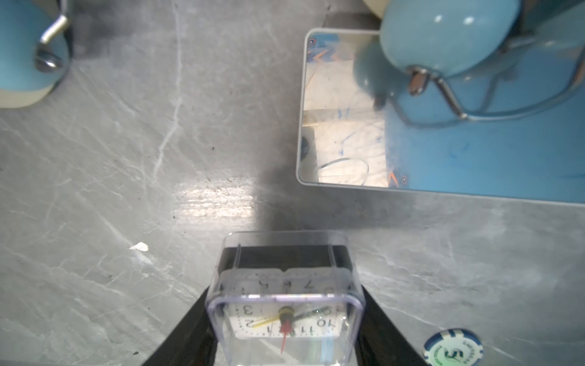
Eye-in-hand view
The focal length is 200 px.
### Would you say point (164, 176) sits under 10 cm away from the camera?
No.

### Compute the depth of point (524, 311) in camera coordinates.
13.9 cm.

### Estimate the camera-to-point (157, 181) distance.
12.7 cm.

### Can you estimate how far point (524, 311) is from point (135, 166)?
26.9 cm.

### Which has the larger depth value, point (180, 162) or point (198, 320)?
Point (180, 162).

